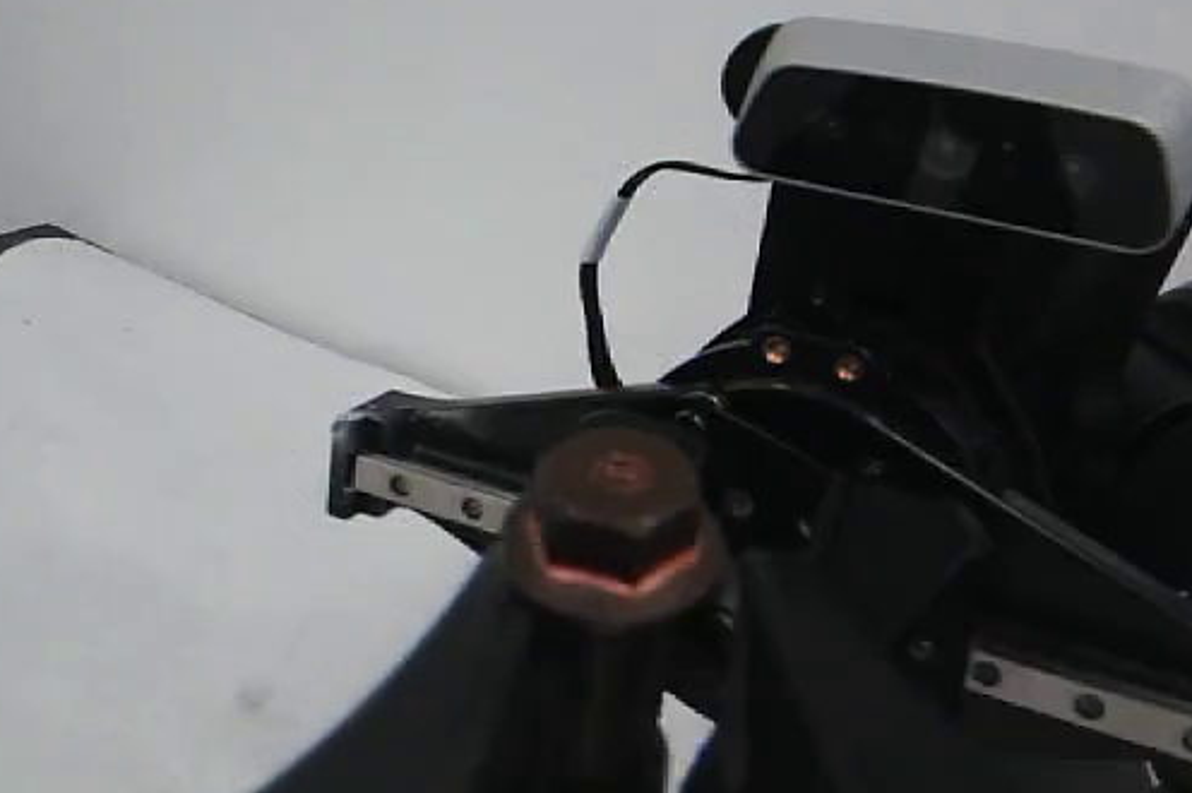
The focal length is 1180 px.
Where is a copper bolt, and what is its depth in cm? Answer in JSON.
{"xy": [614, 527], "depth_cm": 10.2}
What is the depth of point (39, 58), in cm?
71.8
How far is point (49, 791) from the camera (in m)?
0.389
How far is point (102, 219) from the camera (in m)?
0.753
